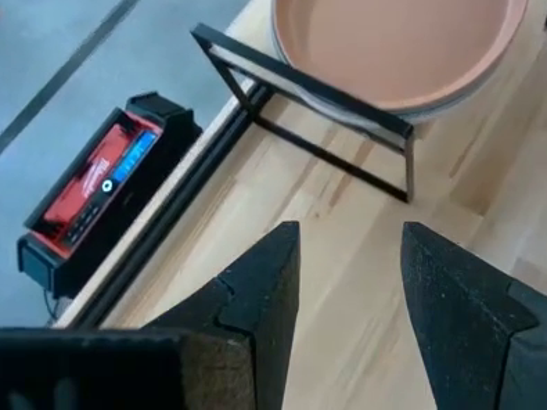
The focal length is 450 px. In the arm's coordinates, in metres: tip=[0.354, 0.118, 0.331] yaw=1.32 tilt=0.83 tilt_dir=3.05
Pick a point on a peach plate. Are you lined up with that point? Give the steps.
Peach plate: pixel (403, 2)
Spot straight below the gripper: (395, 350)
Gap right in the picture ≈ 0.032 m
Gap up in the picture ≈ 0.239 m
Picture right, in the arm's axes = (cos(yaw), sin(yaw)) = (cos(1.32), sin(1.32)) = (0.248, 0.969)
Picture up, in the arm's axes = (-sin(yaw), cos(yaw)) = (-0.969, 0.248)
Move = gap right · picture right + gap up · picture up = 0.032 · (0.248, 0.969) + 0.239 · (-0.969, 0.248) = (-0.224, 0.090) m
New position = tip + move = (0.354, 0.118) + (-0.224, 0.090) = (0.130, 0.208) m
Length of the move = √((-0.224)² + 0.090²) = 0.241 m
Lined up (within 0.02 m)? 0.241 ≥ 0.02, so no
